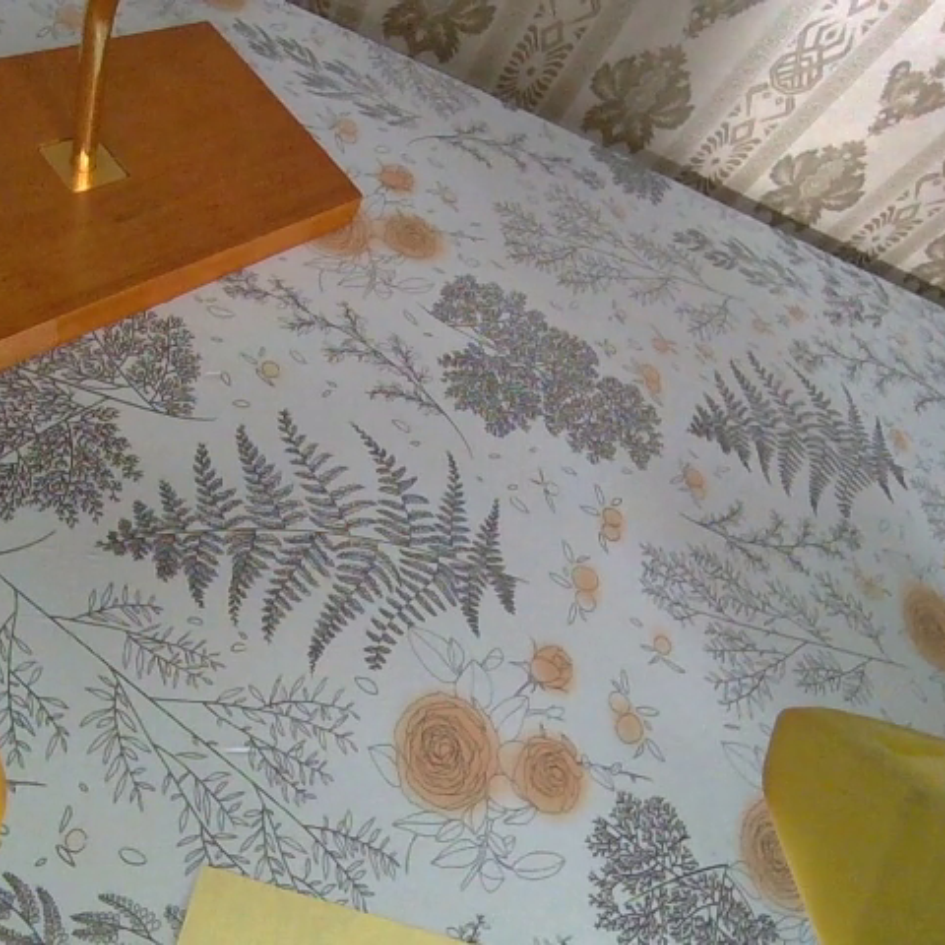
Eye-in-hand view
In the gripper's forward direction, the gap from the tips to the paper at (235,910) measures 7 cm.
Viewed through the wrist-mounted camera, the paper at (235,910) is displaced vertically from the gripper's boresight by 14 cm down.
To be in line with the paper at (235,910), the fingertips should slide 4 cm left.
